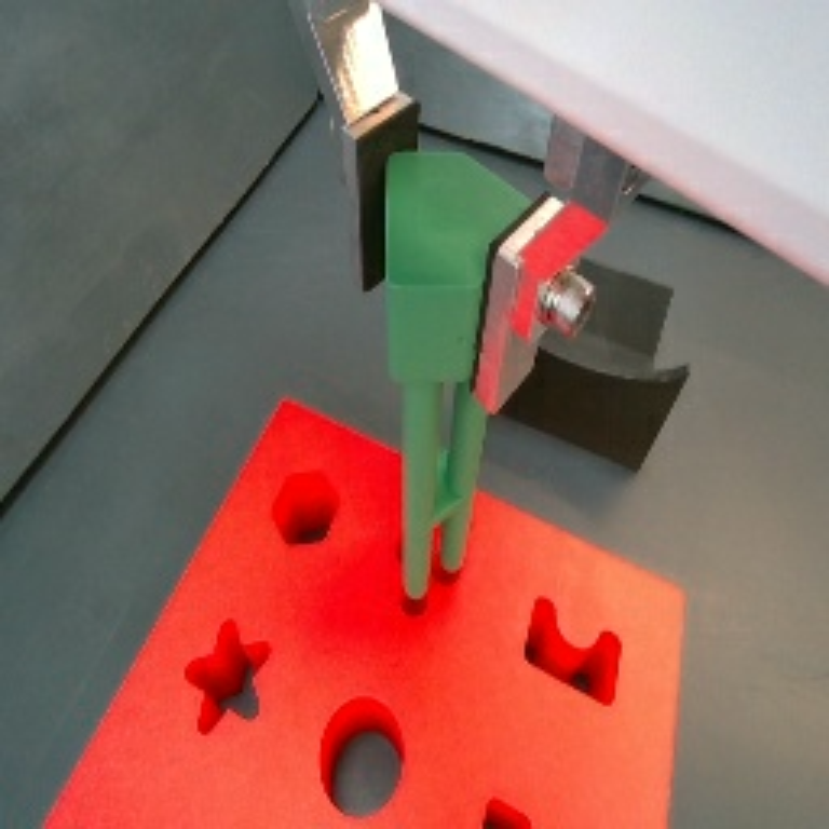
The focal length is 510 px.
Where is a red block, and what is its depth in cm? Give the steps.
Pixel: (535, 688)
Opposite edges: (160, 615), (681, 615)
Span in the image = 681 - 160 = 521 px
Actual span ~ 24.5 cm
Distance = focal length * actual span / span in the image = 510 * 24.5 / 521 = 24.0 cm
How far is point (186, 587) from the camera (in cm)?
24.2
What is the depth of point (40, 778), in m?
0.25
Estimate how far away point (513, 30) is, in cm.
7.4
